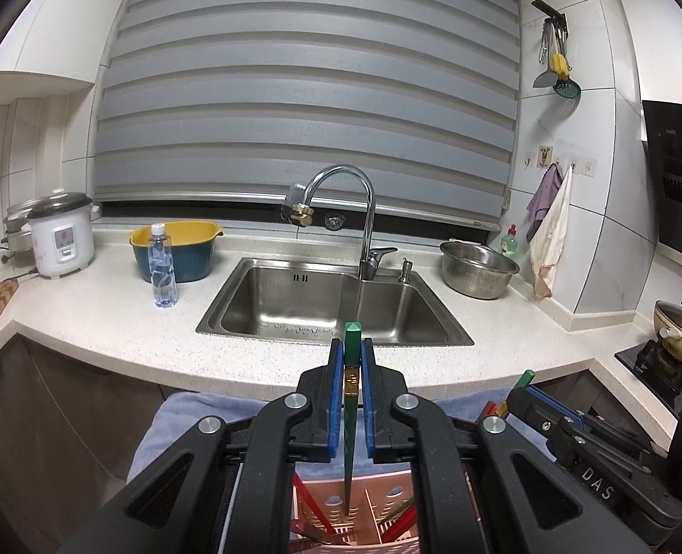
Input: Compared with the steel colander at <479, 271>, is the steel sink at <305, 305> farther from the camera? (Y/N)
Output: Y
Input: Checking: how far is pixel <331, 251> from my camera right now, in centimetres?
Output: 92.5 centimetres
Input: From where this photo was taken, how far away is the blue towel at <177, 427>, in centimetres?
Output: 33.7 centimetres
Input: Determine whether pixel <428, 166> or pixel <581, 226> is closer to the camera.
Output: Pixel <581, 226>
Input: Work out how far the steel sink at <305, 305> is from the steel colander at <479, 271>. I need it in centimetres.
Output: 54.7 centimetres
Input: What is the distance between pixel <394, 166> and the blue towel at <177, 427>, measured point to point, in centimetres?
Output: 93.0 centimetres
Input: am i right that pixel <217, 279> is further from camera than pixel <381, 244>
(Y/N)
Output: N
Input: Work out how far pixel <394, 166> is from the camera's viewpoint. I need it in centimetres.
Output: 89.4 centimetres
